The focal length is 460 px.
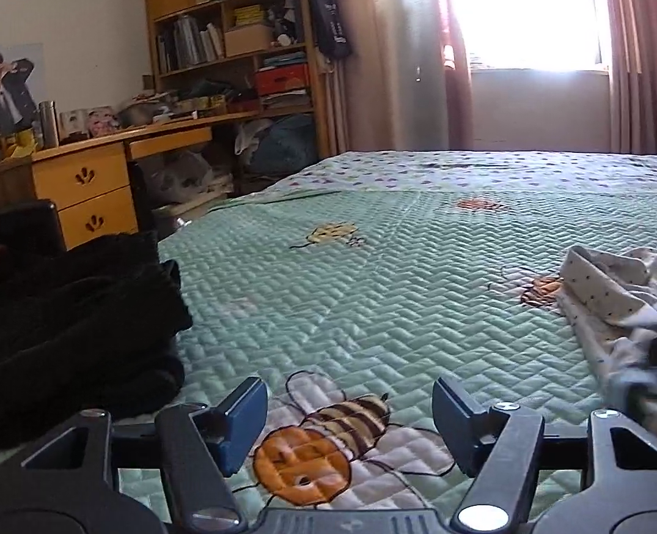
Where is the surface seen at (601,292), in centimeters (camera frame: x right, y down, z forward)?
(26.9, 2.4, 39.4)

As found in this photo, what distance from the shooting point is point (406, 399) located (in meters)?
0.312

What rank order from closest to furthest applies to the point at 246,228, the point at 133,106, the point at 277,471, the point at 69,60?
the point at 277,471, the point at 246,228, the point at 69,60, the point at 133,106

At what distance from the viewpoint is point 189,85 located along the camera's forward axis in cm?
238.1

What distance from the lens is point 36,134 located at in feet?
4.817

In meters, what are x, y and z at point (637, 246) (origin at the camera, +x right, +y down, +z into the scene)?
(0.437, -0.031, 0.542)

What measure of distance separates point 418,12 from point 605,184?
171.2 cm

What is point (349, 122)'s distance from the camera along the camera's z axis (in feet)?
7.987

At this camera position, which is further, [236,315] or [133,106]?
[133,106]

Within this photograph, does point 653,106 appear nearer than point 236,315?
No

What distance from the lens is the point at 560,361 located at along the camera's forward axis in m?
0.325

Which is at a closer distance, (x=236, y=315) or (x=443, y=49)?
(x=236, y=315)

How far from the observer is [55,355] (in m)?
0.297

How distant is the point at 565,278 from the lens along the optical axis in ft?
1.435

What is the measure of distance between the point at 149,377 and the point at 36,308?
175 millimetres

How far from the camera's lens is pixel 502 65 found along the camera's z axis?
231.7cm

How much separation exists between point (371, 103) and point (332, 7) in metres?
0.582

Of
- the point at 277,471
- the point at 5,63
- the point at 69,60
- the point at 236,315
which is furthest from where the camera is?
the point at 69,60

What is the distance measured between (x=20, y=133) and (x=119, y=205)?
1.756 ft

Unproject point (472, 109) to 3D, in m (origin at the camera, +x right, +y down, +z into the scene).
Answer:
(0.783, -0.871, 2.325)

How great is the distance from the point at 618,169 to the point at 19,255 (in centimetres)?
164.8

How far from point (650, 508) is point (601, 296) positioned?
40.5 cm

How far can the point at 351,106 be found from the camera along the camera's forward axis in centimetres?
240.8
